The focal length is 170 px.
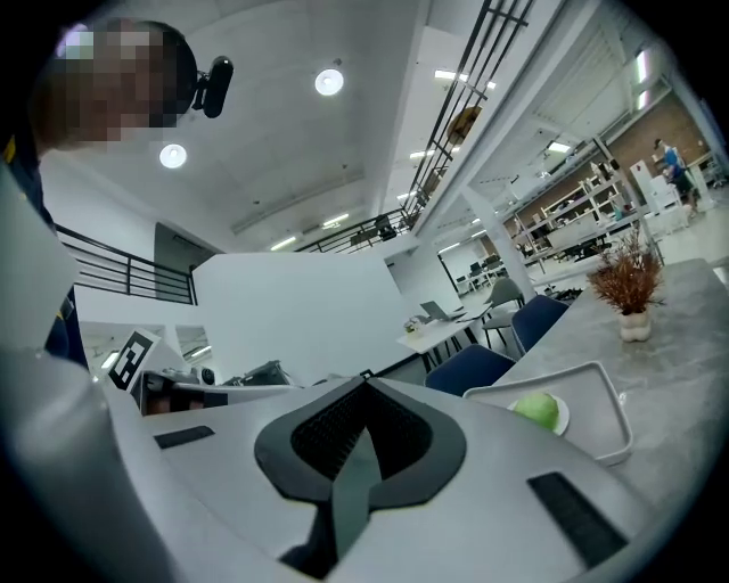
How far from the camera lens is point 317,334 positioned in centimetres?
292.6

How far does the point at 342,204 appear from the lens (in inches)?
265.25

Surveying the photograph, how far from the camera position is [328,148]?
412.6 cm

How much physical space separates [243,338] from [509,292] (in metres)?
4.085

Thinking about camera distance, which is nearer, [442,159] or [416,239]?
[442,159]

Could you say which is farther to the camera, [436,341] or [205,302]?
[205,302]

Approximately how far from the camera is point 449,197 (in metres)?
2.991

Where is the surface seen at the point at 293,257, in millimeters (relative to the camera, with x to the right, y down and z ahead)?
(-1377, -732, 3072)

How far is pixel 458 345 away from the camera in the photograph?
1.966 metres

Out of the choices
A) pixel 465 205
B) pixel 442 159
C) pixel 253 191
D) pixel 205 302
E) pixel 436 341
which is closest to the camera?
pixel 436 341

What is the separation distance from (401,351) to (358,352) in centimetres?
81.5

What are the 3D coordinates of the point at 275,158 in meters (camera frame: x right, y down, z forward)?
(-2.575, -3.909, 3.763)

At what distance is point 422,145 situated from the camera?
4633 mm

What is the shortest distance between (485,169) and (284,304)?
181.92 inches

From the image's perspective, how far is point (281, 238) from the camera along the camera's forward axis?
7213 millimetres

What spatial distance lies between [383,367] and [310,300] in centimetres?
181.0

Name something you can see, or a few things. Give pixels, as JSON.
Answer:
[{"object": "tray", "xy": [604, 438]}, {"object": "vegetable", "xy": [538, 409]}]

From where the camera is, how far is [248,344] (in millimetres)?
2743
